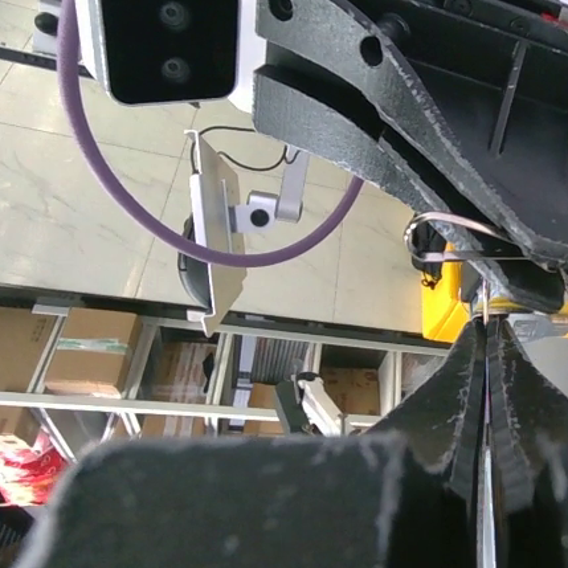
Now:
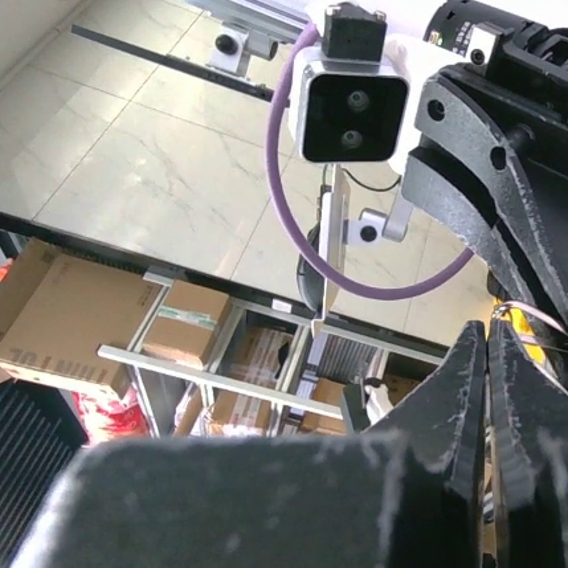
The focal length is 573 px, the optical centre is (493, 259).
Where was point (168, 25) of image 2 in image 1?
[9, 27]
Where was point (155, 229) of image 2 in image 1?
[37, 257]
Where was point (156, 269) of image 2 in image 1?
[47, 300]
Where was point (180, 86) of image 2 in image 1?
[37, 95]
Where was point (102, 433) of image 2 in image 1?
[18, 487]
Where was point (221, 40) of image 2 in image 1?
[42, 19]
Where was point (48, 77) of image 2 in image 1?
out of view
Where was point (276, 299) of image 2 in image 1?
[190, 310]
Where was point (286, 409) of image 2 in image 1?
[223, 422]
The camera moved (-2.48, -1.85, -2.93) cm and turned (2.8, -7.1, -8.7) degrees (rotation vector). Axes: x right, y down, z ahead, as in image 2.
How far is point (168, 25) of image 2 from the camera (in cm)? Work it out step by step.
In image 1: (9, 27)
Lens distortion: too large to triangulate
Estimated depth: about 297.5 cm
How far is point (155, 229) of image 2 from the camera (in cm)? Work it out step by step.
In image 1: (37, 257)
Lens distortion: too large to triangulate
Estimated depth: about 244.9 cm
